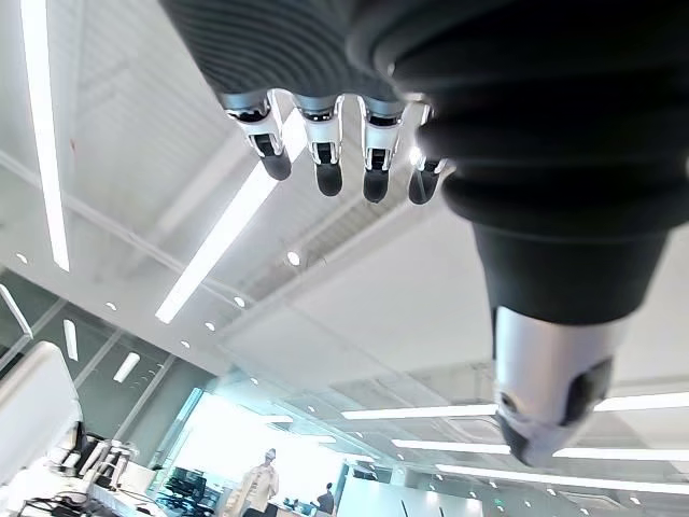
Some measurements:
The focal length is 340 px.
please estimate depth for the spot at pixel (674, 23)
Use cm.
About 4.2 centimeters from the camera.
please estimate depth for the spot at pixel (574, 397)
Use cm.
7.2 centimeters from the camera.
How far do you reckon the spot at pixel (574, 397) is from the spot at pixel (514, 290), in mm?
Around 28 millimeters, point to point.
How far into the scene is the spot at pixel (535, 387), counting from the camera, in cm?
That's 7.2 centimeters.
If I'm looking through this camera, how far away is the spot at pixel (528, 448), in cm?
9.0 centimeters from the camera.
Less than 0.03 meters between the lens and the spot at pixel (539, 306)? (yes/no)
no
